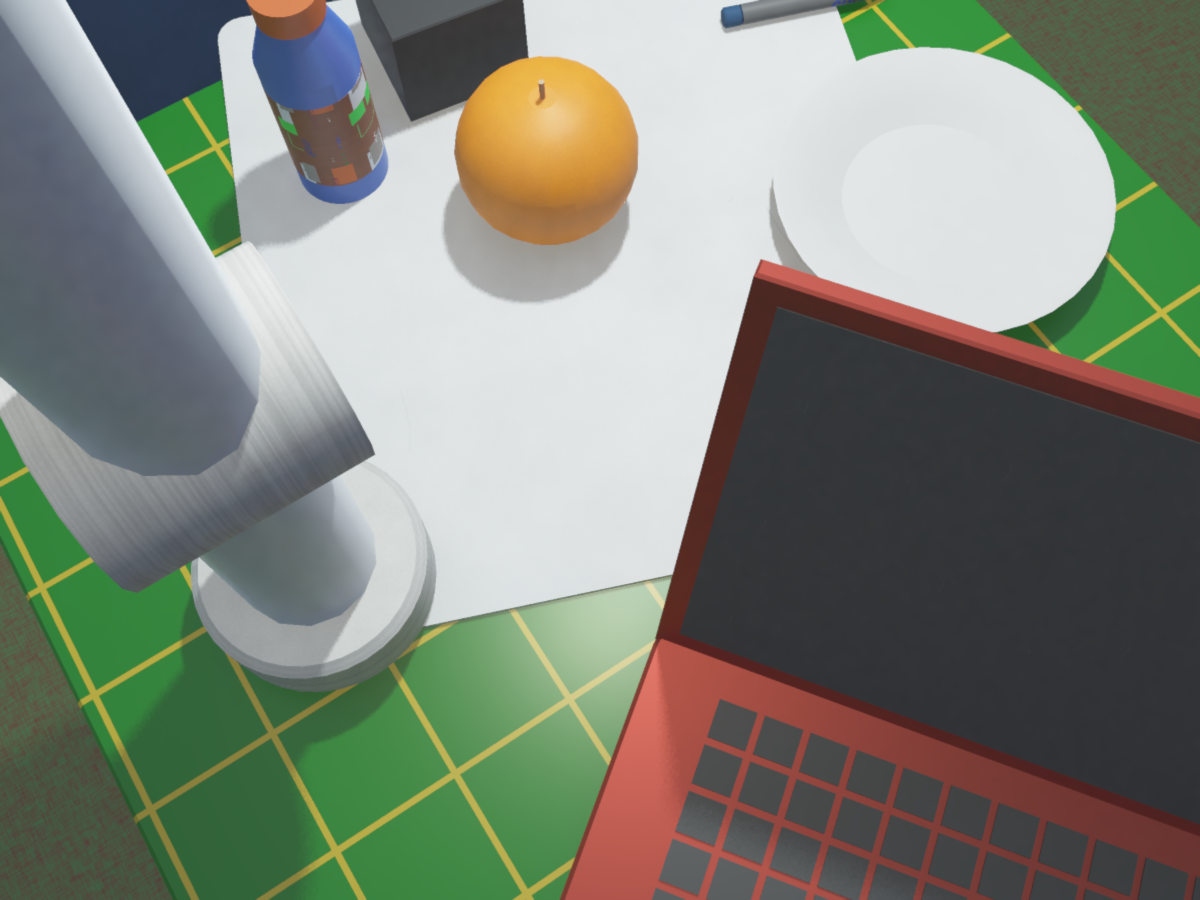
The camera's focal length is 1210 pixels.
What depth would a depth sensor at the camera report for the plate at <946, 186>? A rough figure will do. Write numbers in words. Fifty-eight centimetres
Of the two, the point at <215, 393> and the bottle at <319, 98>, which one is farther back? The bottle at <319, 98>
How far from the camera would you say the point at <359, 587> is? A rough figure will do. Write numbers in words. Forty-seven centimetres
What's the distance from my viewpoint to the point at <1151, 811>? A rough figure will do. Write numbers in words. Forty-six centimetres
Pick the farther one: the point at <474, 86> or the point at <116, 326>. The point at <474, 86>
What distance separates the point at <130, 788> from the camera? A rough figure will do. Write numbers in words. Forty-eight centimetres
